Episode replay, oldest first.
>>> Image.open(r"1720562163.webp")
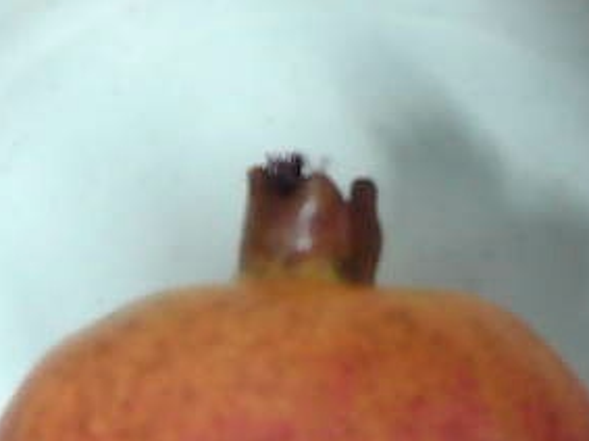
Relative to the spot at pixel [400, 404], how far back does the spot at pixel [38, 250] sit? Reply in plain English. The depth of the spot at pixel [38, 250] exceeds that of the spot at pixel [400, 404] by 7.6 centimetres.
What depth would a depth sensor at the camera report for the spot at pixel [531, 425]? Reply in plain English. The spot at pixel [531, 425] is at a depth of 8.5 centimetres.
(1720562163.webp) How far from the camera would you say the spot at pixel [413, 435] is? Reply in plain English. The depth of the spot at pixel [413, 435] is 7.9 centimetres.
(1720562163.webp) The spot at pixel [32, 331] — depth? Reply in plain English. From the lens, the spot at pixel [32, 331] is about 15.5 centimetres away.
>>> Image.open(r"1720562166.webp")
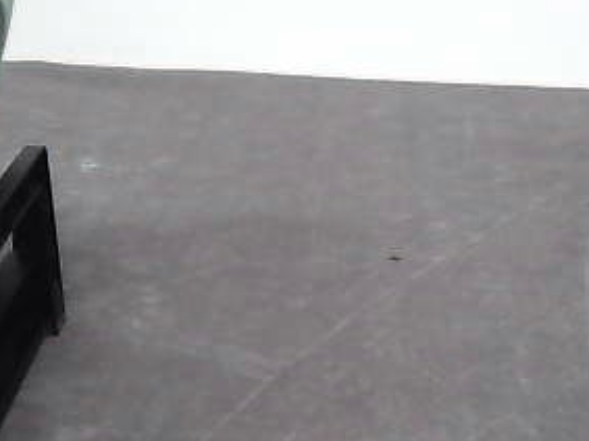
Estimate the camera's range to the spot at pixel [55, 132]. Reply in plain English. From the viewpoint of this photo, the spot at pixel [55, 132] is 58.9 centimetres away.
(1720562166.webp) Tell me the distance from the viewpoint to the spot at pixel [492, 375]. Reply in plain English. Seen from the camera, the spot at pixel [492, 375] lies at a depth of 37.2 centimetres.
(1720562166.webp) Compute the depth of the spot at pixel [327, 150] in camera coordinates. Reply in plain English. The range from the camera to the spot at pixel [327, 150] is 58.5 centimetres.
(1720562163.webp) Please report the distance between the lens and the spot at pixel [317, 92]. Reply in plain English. The spot at pixel [317, 92] appears at a camera distance of 14.9 centimetres.
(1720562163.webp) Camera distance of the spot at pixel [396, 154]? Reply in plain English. Relative to the camera, the spot at pixel [396, 154] sits at a depth of 14.6 centimetres.
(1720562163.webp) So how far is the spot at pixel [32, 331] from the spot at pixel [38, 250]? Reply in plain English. The 3D distance between the spot at pixel [32, 331] and the spot at pixel [38, 250] comes to 1.4 centimetres.
